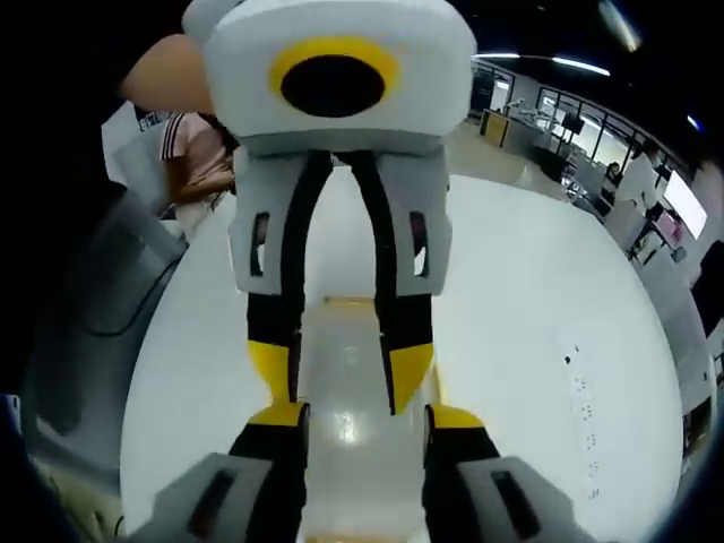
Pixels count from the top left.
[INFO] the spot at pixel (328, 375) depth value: 22 cm
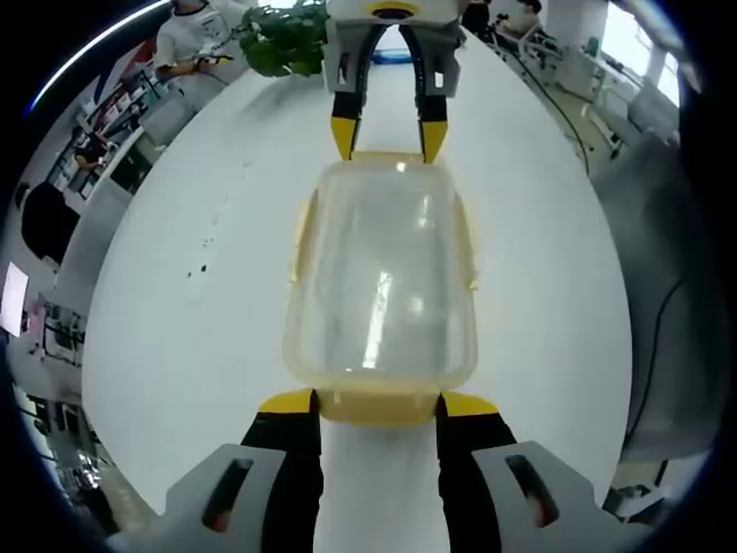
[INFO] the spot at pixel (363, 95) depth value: 16 cm
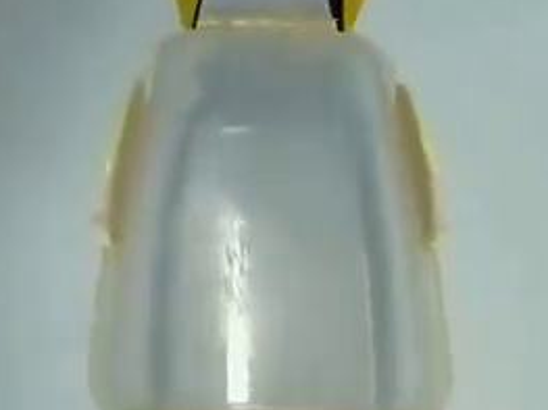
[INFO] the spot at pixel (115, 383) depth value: 18 cm
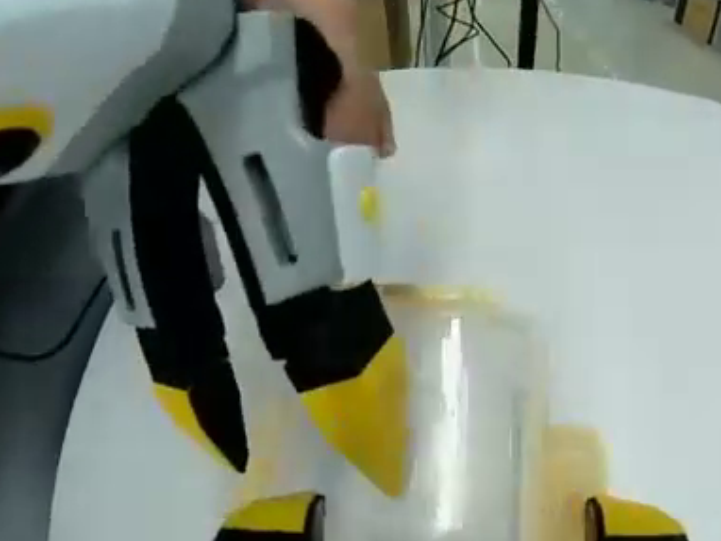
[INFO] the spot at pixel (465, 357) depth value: 23 cm
